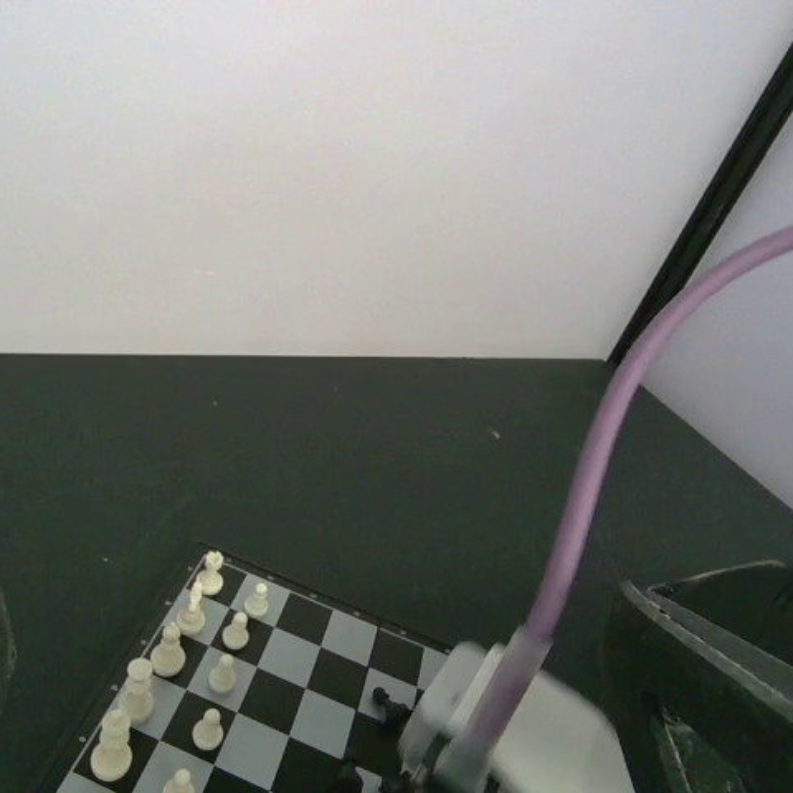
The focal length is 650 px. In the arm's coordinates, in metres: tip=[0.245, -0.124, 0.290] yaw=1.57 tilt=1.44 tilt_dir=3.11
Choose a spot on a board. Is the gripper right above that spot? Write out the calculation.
Board: pixel (311, 664)
Going straight down, the gripper lands: below the picture
Offset right in the picture ≈ 0.065 m
Offset up in the picture ≈ 0.180 m
Picture right, in the arm's axes = (cos(yaw), sin(yaw)) = (cos(1.57), sin(1.57)) = (0.001, 1.000)
Picture up, in the arm's axes = (-sin(yaw), cos(yaw)) = (-1.000, 0.001)
Move = offset right × picture right + offset up × picture up = 0.065 × (0.001, 1.000) + 0.180 × (-1.000, 0.001) = (-0.180, 0.065) m
Goal = tip + move = (0.245, -0.124) + (-0.180, 0.065) = (0.065, -0.059) m
Length of the move = √((-0.180)² + 0.065²) = 0.191 m
Lined up (within 0.02 m)? 0.191 ≥ 0.02, so no
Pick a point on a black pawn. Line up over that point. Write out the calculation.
Black pawn: pixel (389, 709)
Going straight down, the gripper lands: below the picture
Offset right in the picture ≈ 0.109 m
Offset up in the picture ≈ 0.152 m
Picture right, in the arm's axes = (cos(yaw), sin(yaw)) = (cos(1.57), sin(1.57)) = (0.001, 1.000)
Picture up, in the arm's axes = (-sin(yaw), cos(yaw)) = (-1.000, 0.001)
Move = offset right × picture right + offset up × picture up = 0.109 × (0.001, 1.000) + 0.152 × (-1.000, 0.001) = (-0.152, 0.109) m
Goal = tip + move = (0.245, -0.124) + (-0.152, 0.109) = (0.093, -0.015) m
Length of the move = √((-0.152)² + 0.109²) = 0.187 m
Lined up before the move (within 0.02 m)? 0.187 ≥ 0.02, so no
